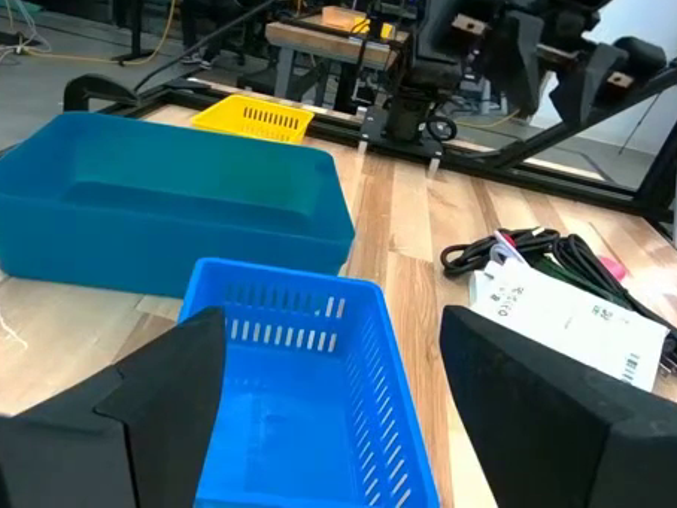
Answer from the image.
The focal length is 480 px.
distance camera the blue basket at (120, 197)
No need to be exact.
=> The depth is 0.46 metres.
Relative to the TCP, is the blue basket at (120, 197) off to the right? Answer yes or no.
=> No
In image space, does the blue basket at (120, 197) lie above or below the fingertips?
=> The blue basket at (120, 197) appears above the fingertips in the photo.
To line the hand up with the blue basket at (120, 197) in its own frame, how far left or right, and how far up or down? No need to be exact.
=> Shift 0.18 metres left and 0.06 metres down.
